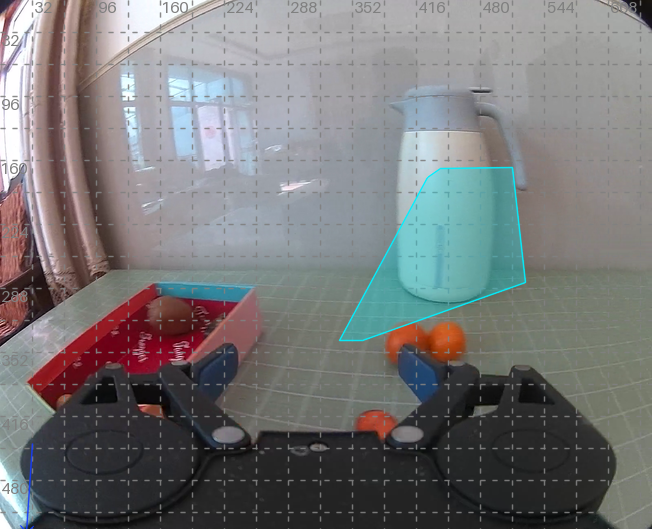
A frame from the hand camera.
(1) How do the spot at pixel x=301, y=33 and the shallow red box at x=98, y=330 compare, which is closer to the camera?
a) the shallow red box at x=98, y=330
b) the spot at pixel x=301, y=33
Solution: a
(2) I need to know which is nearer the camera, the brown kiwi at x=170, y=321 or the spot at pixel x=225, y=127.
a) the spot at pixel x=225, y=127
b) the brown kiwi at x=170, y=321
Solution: b
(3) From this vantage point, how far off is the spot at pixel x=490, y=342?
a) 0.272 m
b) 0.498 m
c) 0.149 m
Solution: a
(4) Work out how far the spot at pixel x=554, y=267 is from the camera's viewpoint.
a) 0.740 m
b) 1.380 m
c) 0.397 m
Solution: c
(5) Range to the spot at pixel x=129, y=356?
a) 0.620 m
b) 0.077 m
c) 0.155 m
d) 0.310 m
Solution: d
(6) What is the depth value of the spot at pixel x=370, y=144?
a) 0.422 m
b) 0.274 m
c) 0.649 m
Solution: a
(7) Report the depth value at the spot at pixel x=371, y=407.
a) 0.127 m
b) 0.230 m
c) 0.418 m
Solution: b
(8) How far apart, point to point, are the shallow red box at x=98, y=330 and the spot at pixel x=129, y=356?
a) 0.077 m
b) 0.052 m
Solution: b
